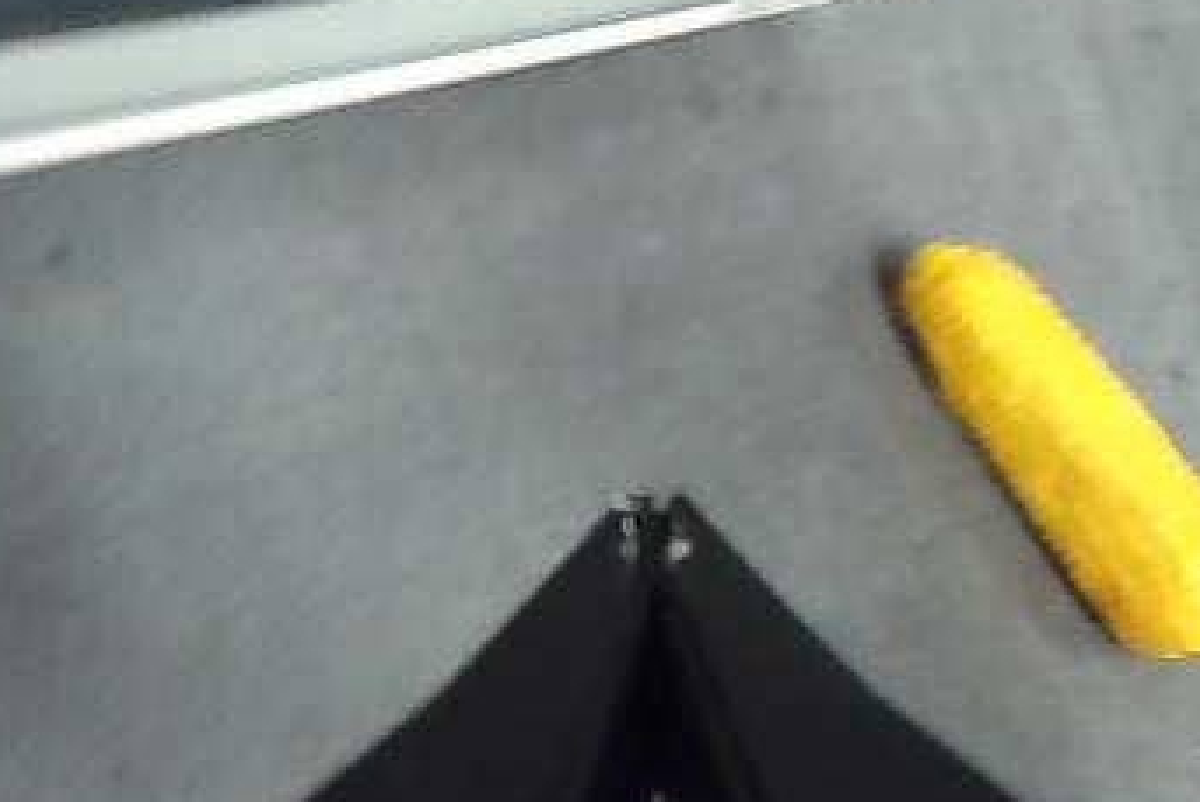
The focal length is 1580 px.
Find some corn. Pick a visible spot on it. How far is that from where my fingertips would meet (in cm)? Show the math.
Where the fingertips would meet: pixel (665, 612), depth ≈ 12.3 cm
Corn: pixel (1068, 450), depth ≈ 42.9 cm
Forward = object depth - fingertip depth = 42.9 - 12.3 = 30.6 cm
Right of the fingertips ≈ 11.1 cm
Down from the fingertips ≈ 3.0 cm
Distance = sqrt(forward^2 + right^2 + down^2) = sqrt(30.6^2 + 11.1^2 + 3.0^2) = 32.7 cm
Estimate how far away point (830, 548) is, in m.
0.407
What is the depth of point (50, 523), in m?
0.315
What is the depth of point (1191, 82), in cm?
57.9
